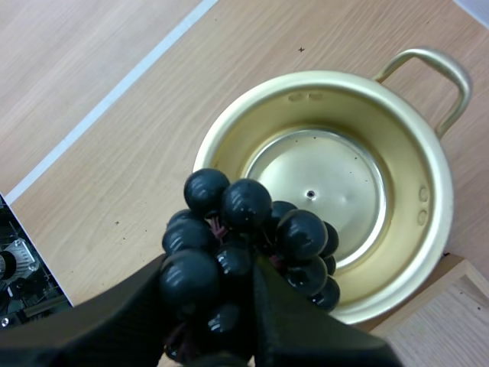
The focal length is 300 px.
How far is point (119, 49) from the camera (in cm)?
31.1
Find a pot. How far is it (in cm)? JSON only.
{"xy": [325, 164], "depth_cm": 24.4}
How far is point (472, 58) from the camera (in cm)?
24.5
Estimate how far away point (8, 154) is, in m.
0.326
